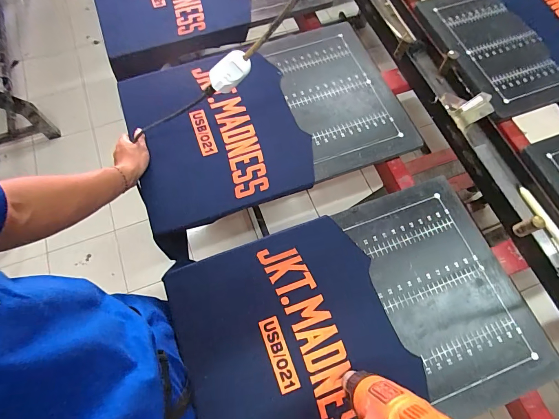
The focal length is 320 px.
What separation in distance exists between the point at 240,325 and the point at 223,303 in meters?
0.051

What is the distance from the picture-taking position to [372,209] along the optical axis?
648 mm

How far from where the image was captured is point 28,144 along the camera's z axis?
1.904 meters

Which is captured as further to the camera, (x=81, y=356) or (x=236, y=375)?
(x=236, y=375)

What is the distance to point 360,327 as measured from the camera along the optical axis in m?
0.568

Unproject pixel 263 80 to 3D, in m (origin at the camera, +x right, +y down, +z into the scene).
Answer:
(-0.038, -0.310, 0.777)

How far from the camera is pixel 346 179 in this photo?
5.273 ft

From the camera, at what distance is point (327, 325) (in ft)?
1.870

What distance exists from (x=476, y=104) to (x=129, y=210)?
1.500 metres

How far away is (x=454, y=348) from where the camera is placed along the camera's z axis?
55.8 centimetres

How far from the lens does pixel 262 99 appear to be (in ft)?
2.467

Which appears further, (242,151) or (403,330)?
(242,151)

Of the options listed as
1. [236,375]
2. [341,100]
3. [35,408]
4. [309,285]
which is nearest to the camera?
[35,408]

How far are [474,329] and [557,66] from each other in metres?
0.717

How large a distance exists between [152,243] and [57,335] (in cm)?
142.6

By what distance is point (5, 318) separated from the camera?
24.3 cm

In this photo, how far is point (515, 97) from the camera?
787mm

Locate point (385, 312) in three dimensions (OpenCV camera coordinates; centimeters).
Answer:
(19.1, 18.5, 58.0)

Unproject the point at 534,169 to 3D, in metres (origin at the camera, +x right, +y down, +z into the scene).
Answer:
(0.549, -0.086, 0.695)

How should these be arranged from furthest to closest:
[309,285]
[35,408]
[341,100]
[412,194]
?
[341,100]
[412,194]
[309,285]
[35,408]

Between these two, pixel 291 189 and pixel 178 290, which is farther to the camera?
pixel 291 189

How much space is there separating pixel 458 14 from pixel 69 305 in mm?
1074

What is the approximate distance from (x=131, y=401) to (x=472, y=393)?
527mm
